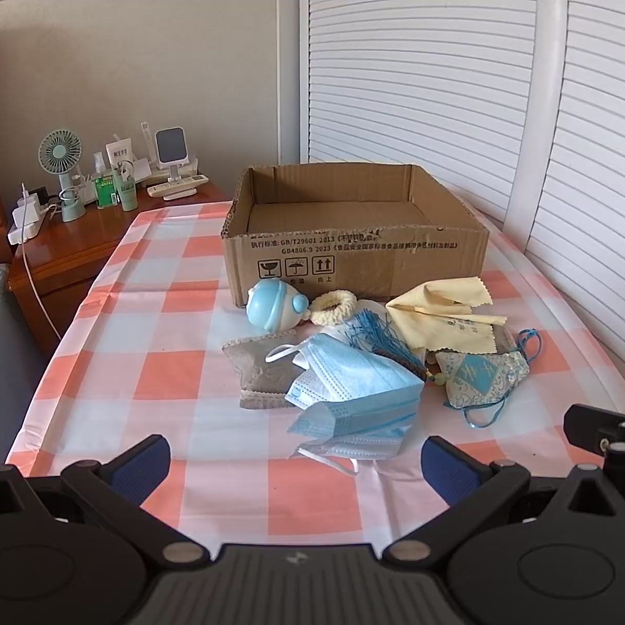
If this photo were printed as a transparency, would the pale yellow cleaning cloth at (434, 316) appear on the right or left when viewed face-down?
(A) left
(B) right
A
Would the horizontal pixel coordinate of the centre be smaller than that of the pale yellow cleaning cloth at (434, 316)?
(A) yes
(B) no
A
